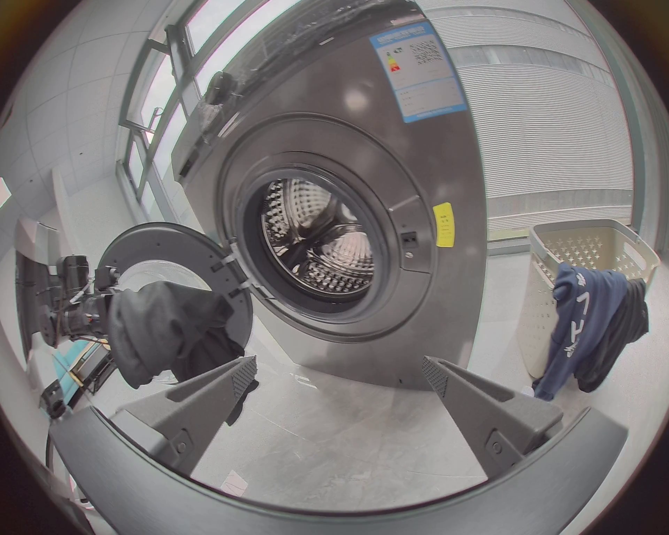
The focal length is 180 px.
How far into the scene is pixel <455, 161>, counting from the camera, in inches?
5.9in.

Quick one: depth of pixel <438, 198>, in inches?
Pixel <438, 198> sits about 7.0in away.

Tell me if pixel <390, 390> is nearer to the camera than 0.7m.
Yes.

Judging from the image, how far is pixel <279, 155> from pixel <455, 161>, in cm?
It comes to 22.9cm.

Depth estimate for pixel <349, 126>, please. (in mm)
The camera is 174mm from pixel <349, 126>.

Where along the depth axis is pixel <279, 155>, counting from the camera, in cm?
23.4cm or so.

